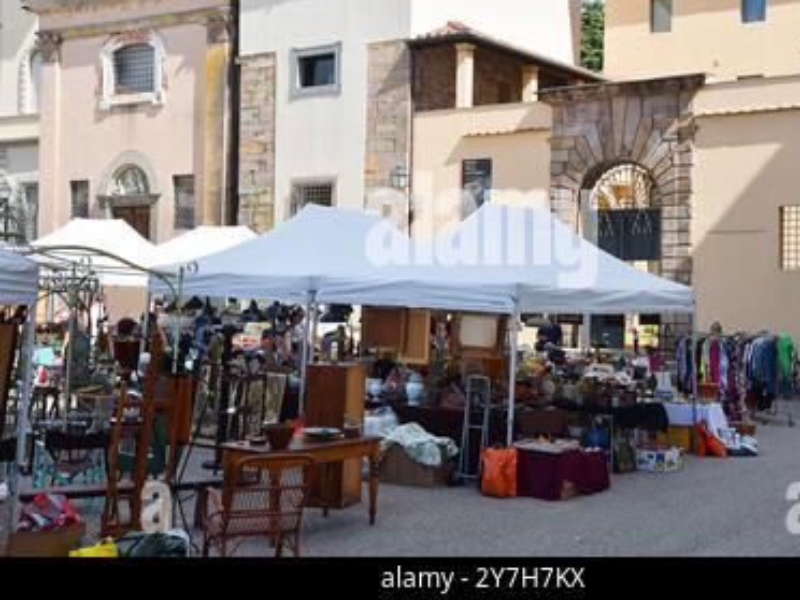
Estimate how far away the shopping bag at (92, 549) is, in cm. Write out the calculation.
Edge pixels: (69, 552), (119, 552)
Physical size ≈ 28.3 cm
Apparent size = 119 - 69 = 50 px
Focal length ≈ 1200 px
Depth = focal length · physical size / apparent size = 1200 · 28.3 / 50 = 679.2 cm
